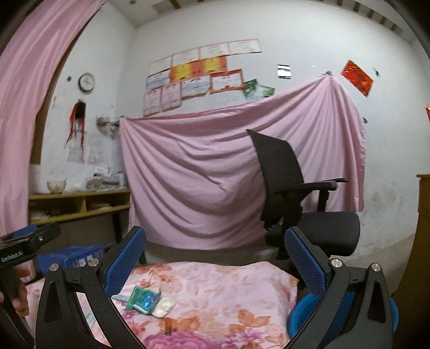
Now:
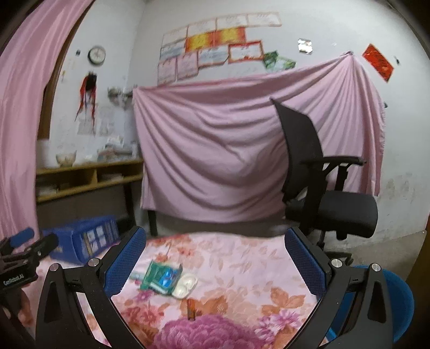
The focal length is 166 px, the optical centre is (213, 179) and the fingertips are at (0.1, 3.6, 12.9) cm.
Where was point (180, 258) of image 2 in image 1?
[161, 284]
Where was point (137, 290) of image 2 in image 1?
[123, 309]
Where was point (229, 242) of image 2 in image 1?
[206, 270]
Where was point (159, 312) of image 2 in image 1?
[141, 328]
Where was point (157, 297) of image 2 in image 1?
[140, 316]
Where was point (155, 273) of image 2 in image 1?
[138, 296]
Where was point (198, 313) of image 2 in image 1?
[174, 329]
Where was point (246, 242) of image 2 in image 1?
[220, 270]
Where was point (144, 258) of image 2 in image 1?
[130, 283]
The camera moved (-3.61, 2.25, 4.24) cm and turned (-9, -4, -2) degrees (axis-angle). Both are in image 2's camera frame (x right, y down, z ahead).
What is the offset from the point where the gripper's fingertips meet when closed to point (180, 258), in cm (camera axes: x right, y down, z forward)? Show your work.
In image 1: (161, 284)
Lens distortion: too large to triangulate
Estimated depth ≈ 31.4 cm
Right of the camera ≈ -7.0 cm
Down from the camera ≈ 16.7 cm
From the fingertips = (right, down, depth) - fingertips = (-7.0, 16.7, 31.4) - (0.1, 3.6, 12.9) = (-7.1, 13.1, 18.5) cm
Between the fingers? no
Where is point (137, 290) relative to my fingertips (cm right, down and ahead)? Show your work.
In image 1: (123, 309)
Lens distortion: too large to triangulate
Estimated depth ≈ 20.6 cm
Right of the camera ≈ -12.6 cm
Down from the camera ≈ 18.3 cm
From the fingertips = (right, down, depth) - fingertips = (-12.6, 18.3, 20.6) - (0.1, 3.6, 12.9) = (-12.7, 14.7, 7.7) cm
Between the fingers? no
